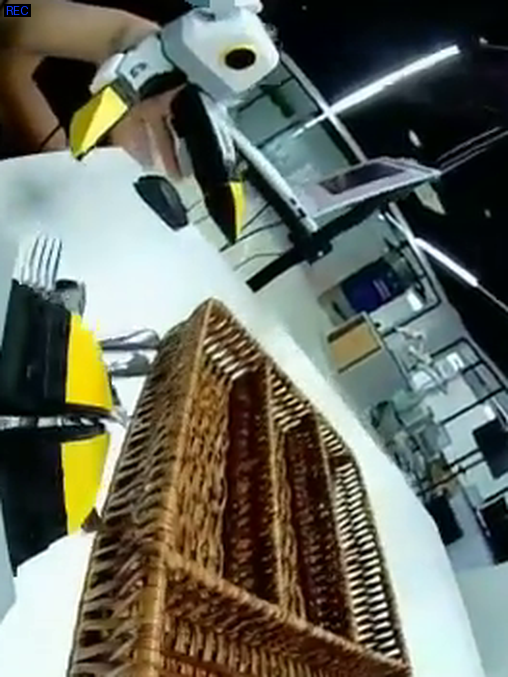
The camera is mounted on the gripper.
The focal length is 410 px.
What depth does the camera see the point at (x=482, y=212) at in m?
It's about 4.070m away.
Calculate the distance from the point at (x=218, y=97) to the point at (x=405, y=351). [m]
roughly 5.696m
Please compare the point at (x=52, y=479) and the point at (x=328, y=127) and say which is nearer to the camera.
It's the point at (x=52, y=479).
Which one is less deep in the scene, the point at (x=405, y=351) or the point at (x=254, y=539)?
Should be the point at (x=254, y=539).
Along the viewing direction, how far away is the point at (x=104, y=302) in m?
It's roughly 0.302m from the lens.
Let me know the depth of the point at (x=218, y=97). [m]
That's 0.292m.
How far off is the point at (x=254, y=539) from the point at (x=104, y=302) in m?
I'd say 0.205m.
